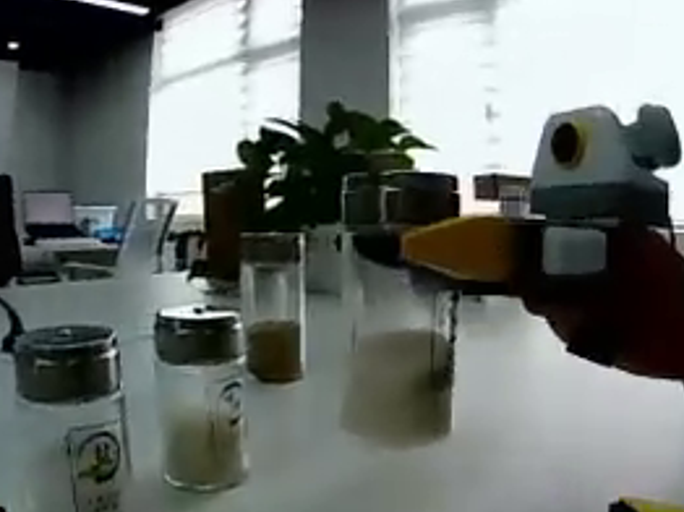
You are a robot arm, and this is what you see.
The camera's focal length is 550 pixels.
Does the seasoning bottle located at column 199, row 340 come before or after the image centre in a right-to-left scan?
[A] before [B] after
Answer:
B
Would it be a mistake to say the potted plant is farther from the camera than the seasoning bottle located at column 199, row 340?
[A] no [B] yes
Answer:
A
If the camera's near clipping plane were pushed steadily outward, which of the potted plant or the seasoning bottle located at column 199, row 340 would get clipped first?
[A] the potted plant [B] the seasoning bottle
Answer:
B
